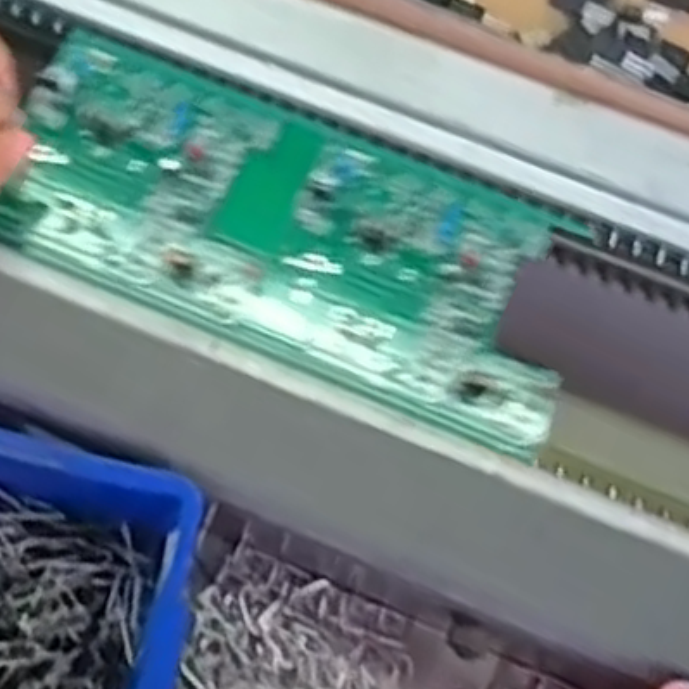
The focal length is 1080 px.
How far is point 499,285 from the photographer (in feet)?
1.332

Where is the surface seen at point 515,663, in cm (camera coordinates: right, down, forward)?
(6.0, 11.0, 41.7)

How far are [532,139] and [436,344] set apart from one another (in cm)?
9.1

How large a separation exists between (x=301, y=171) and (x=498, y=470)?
5.12 inches

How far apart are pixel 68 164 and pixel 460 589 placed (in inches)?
7.95

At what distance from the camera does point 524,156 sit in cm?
41.8

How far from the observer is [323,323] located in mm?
392

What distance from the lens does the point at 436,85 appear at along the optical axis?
0.416m

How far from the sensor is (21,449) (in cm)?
35.0

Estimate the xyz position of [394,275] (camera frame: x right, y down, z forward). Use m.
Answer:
(0.018, -0.027, 0.402)

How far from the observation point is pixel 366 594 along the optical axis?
0.413 m

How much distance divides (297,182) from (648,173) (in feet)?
0.442

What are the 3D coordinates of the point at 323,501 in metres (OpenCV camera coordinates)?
(-0.008, 0.050, 0.375)

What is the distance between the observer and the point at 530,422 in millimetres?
390

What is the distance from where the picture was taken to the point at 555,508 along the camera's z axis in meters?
0.375

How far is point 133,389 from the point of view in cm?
37.0

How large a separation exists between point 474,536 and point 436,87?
16.7 cm
